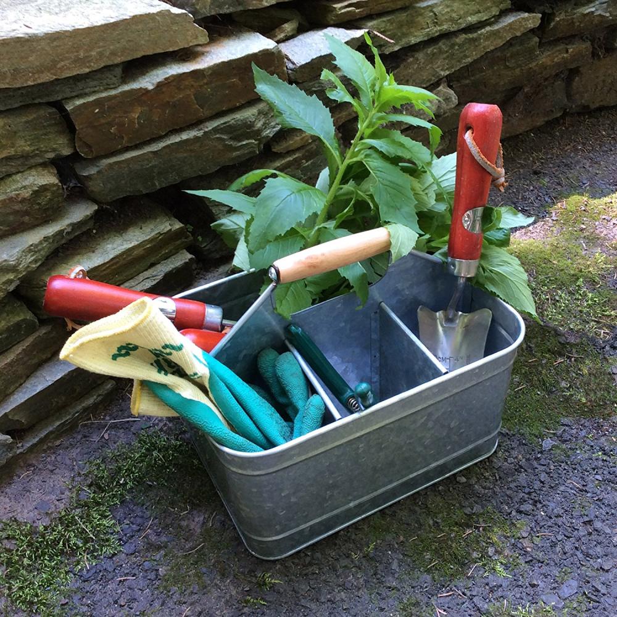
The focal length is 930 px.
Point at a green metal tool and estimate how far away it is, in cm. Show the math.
Position in the image: (322, 368)
Endpoints: (289, 326), (358, 411)
Span in the image = √((358 − 289)² + (411 − 326)²) = 109 px
True span ≈ 8.8 cm
Distance = focal length × true span / span in the image = 930 × 8.8 / 109 = 75.1 cm
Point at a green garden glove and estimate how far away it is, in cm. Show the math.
Position in the image: (291, 390)
Endpoints: (266, 349), (315, 429)
Span in the image = √((315 − 266)² + (429 − 349)²) = 94 px
True span ≈ 7.4 cm
Distance = focal length × true span / span in the image = 930 × 7.4 / 94 = 73.2 cm
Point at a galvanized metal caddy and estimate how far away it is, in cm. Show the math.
Position in the image: (372, 437)
Endpoints: (227, 506), (501, 301)
Span in the image = √((501 − 227)² + (506 − 301)²) = 342 px
True span ≈ 27.4 cm
Distance = focal length × true span / span in the image = 930 × 27.4 / 342 = 74.5 cm
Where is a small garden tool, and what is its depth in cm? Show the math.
Position in the image: (466, 238)
Endpoints: (449, 369), (484, 105)
Span in the image = √((484 − 449)² + (369 − 105)²) = 266 px
True span ≈ 21.2 cm
Distance = focal length × true span / span in the image = 930 × 21.2 / 266 = 74.1 cm
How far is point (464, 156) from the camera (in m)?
0.703
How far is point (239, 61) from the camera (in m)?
0.827
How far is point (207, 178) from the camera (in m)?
0.891
